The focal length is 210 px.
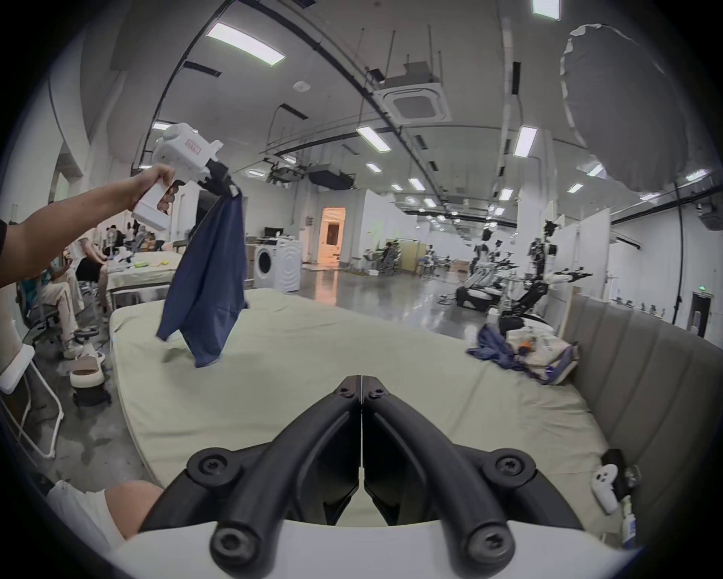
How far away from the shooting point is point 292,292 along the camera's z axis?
11.351 ft

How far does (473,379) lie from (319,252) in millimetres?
7412

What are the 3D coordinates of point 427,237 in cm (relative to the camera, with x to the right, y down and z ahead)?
(237.9, -187.5, 727.8)

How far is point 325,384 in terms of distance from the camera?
0.545 metres

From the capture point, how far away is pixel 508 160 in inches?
191.11

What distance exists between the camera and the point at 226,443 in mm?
279

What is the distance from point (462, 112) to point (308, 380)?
6.846 m

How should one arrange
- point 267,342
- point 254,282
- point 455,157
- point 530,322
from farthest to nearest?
point 455,157 → point 254,282 → point 530,322 → point 267,342

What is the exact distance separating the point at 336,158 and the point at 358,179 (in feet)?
3.889

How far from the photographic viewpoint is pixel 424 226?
23.942 ft

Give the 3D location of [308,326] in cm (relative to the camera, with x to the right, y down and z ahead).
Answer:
(-23.8, 16.6, 94.1)

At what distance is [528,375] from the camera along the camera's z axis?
0.632 m

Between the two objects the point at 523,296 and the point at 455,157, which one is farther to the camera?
the point at 455,157

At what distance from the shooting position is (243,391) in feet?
1.456

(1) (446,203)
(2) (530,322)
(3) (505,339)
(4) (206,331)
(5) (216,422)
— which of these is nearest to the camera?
(5) (216,422)

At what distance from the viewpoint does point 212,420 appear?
0.320 metres

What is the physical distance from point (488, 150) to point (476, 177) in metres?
1.341

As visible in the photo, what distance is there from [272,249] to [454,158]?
6752 millimetres

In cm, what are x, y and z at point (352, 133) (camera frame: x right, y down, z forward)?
(-21.7, -392.0, 445.2)

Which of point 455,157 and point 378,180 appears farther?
point 378,180

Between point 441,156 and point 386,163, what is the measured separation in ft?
6.497

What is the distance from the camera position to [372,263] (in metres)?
7.123

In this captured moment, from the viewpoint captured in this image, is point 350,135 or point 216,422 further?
point 350,135
